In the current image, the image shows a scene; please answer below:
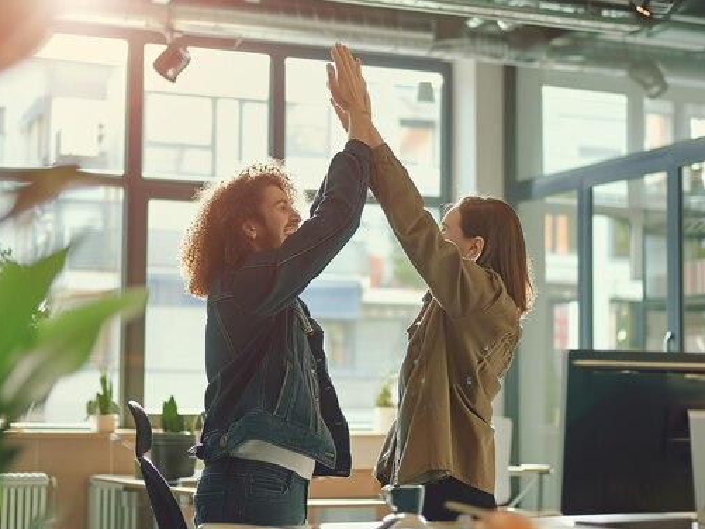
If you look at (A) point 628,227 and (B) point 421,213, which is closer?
(B) point 421,213

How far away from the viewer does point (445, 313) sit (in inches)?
105

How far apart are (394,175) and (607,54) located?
4913 millimetres

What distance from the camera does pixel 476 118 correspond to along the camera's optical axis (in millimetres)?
8063

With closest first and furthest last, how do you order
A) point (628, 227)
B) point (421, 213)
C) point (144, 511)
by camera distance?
point (421, 213) < point (144, 511) < point (628, 227)

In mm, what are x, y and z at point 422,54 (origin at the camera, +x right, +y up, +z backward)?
(401, 1199, -7106)

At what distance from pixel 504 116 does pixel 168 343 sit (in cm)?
263

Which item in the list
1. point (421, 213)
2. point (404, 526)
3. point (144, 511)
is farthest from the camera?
point (144, 511)

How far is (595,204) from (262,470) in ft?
17.2

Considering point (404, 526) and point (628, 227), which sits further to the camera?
point (628, 227)

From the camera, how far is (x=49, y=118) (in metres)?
7.45

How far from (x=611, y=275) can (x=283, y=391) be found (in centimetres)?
499

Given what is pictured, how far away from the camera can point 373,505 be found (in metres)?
4.73

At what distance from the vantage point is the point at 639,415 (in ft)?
6.91

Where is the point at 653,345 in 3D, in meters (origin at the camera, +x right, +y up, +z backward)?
(1.64, -0.44, -6.79)

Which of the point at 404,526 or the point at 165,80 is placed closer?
the point at 404,526

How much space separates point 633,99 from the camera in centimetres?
704

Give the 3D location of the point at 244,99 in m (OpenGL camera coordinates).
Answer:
(-0.68, 1.04, -7.82)

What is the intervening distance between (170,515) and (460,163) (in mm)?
5766

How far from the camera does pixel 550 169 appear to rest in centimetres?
777

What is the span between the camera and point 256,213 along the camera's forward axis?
265 cm

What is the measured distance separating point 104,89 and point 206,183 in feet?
2.76

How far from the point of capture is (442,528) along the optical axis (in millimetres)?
2157
